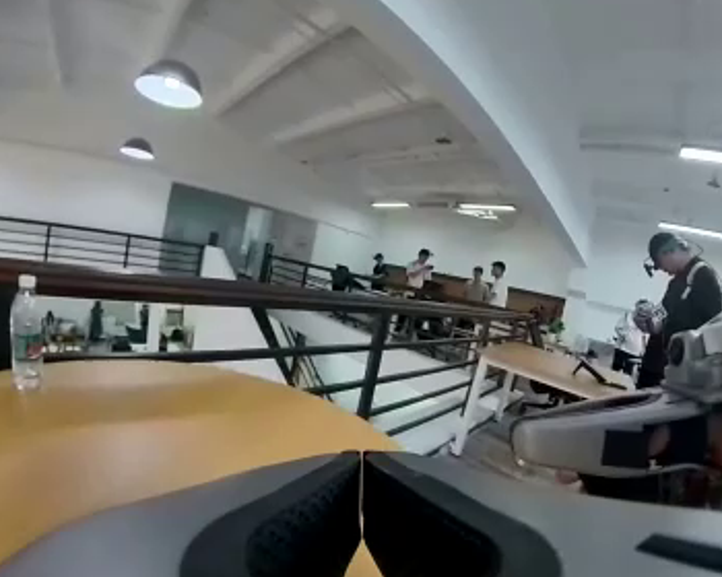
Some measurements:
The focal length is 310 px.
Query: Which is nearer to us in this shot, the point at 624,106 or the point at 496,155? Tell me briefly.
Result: Should be the point at 496,155.
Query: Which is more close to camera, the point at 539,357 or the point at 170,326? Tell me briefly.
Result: The point at 539,357 sits closer.
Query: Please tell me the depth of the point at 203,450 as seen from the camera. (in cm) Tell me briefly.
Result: That's 46 cm.
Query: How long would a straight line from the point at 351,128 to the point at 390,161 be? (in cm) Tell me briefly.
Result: They're about 106 cm apart.
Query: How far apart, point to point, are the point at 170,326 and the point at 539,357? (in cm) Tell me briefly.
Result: They're about 616 cm apart.
